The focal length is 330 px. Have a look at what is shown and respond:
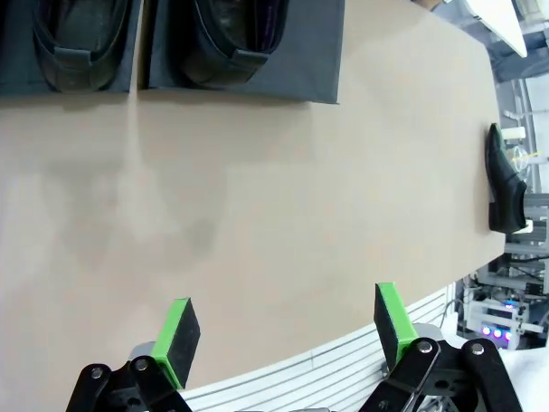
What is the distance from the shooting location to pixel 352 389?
0.66m

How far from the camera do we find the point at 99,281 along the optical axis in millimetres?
300

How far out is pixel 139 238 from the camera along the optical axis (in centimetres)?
32.1

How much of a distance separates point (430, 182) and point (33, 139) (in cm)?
60.7

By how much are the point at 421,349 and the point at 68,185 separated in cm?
32.5

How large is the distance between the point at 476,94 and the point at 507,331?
95.46 inches

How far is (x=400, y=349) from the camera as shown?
0.320ft

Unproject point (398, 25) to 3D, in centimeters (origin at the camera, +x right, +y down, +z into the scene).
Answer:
(22.9, -33.5, 51.6)

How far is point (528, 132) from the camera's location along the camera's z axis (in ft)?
9.90

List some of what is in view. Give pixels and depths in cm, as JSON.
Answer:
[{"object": "equipment rack", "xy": [519, 298], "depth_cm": 212.6}]

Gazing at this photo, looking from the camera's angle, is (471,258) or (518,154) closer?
(471,258)

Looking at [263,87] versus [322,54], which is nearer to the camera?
[263,87]

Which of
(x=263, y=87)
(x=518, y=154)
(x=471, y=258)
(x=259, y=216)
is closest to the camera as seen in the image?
(x=263, y=87)

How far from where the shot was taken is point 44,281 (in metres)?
0.27

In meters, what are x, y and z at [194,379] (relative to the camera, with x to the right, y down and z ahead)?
(-0.098, 0.210, 0.351)

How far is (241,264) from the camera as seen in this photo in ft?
1.25

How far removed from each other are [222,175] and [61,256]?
19.8cm

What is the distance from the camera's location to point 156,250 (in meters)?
0.33
